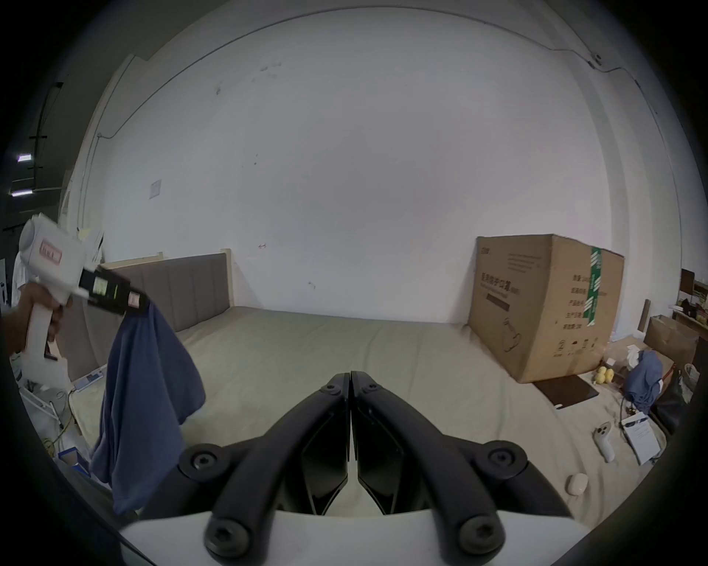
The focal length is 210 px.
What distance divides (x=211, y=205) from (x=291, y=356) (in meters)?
1.242

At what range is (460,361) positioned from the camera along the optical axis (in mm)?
694

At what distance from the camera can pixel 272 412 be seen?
1.428ft

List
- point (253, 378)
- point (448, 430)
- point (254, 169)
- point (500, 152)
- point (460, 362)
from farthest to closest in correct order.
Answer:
point (254, 169)
point (500, 152)
point (460, 362)
point (253, 378)
point (448, 430)

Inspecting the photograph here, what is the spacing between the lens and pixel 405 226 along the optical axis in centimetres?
106.5

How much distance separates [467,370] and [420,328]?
40.1 cm

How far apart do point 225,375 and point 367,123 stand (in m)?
1.377

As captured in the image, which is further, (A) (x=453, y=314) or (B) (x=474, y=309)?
(A) (x=453, y=314)

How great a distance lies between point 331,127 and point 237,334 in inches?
48.56

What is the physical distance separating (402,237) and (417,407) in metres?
0.836

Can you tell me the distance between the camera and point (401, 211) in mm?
1053

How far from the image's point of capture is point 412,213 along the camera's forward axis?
104.6 centimetres

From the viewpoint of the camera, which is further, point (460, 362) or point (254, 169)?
point (254, 169)

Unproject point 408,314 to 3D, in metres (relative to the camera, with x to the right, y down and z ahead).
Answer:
(0.306, 0.174, 1.149)

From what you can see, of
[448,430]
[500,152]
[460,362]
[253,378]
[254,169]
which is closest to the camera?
[448,430]

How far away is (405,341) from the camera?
0.868 m

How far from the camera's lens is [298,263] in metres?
1.187

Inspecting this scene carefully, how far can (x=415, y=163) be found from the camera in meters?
0.987

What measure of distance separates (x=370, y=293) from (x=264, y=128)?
50.69 inches

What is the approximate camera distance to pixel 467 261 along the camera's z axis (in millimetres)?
1046

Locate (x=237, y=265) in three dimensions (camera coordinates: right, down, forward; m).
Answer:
(-0.776, -0.118, 1.253)

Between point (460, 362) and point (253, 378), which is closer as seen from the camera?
point (253, 378)

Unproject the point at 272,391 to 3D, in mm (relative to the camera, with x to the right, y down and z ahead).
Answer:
(-232, 306, 516)
